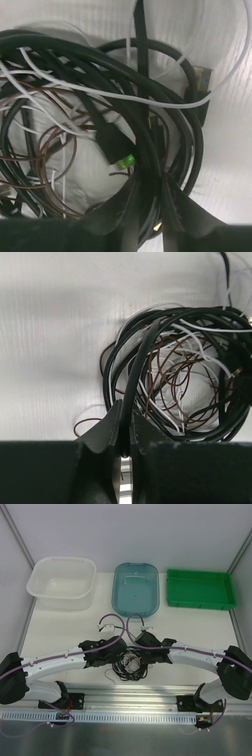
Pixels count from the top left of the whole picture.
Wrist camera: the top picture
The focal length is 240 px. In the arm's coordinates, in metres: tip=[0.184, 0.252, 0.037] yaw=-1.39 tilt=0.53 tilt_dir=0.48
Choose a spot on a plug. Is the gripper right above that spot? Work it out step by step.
Plug: at (115, 147)
Going straight down, the gripper lands at: (149, 182)
Offset right in the image ≈ -0.019 m
Offset up in the image ≈ 0.025 m
Image right, in the arm's axes = (cos(yaw), sin(yaw)) = (cos(-1.39), sin(-1.39)) = (0.180, -0.984)
Image up, in the arm's axes = (-sin(yaw), cos(yaw)) = (0.984, 0.180)
Move = offset right × image right + offset up × image up = -0.019 × (0.180, -0.984) + 0.025 × (0.984, 0.180) = (0.021, 0.023) m
Goal = tip + move = (0.184, 0.252) + (0.021, 0.023) = (0.205, 0.275) m
Length of the move = √(0.021² + 0.023²) = 0.031 m
Lined up (within 0.02 m)? 0.031 ≥ 0.02, so no
